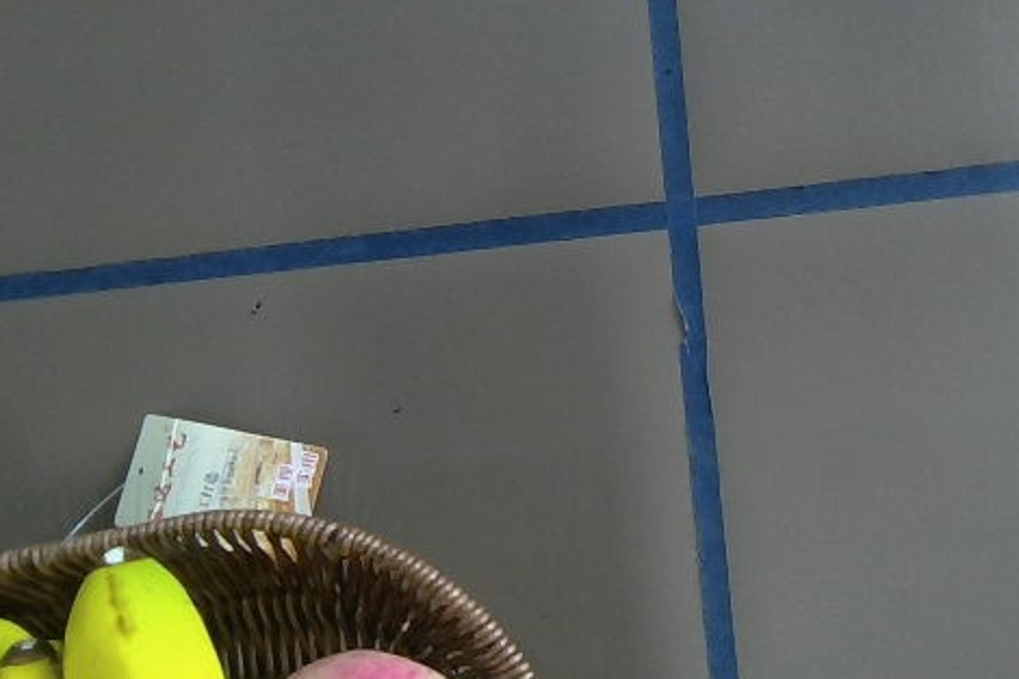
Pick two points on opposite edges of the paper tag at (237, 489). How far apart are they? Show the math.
Actual size ≈ 7.2 cm
Opposite edges: (128, 468), (313, 505)
Size in the image = sqrt((313 - 128)^2 + (505 - 468)^2) = 189 px
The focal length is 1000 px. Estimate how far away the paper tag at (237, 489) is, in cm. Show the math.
Depth = focal length * actual size / size in the image = 1000 * 7.2 / 189 = 38.1 cm
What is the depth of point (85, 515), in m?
0.38
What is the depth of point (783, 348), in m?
0.35
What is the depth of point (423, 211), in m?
0.36
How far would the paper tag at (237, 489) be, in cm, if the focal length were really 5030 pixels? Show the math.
Depth = focal length * actual size / size in the image = 5030 * 7.2 / 189 = 191.6 cm
